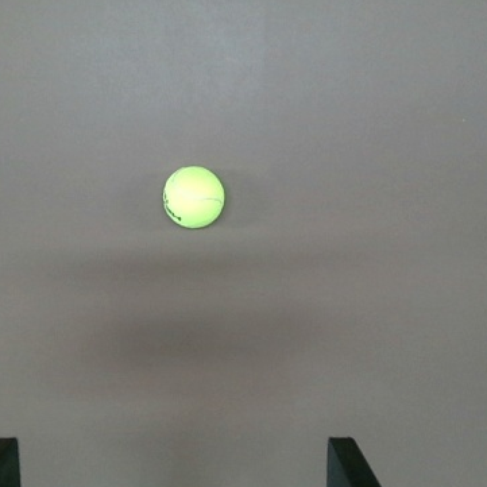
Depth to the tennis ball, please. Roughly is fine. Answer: 53 cm or so.
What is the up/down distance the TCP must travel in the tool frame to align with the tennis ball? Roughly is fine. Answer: I'd say 9 cm up.
